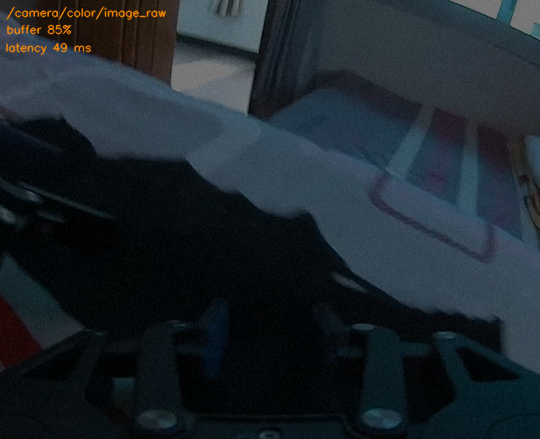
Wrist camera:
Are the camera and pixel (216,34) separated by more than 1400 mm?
yes

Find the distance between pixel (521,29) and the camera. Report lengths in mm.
1263

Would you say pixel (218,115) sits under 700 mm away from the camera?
yes

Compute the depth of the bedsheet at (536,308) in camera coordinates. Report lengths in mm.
201

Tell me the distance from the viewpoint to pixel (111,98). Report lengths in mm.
318

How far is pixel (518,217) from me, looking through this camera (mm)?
881

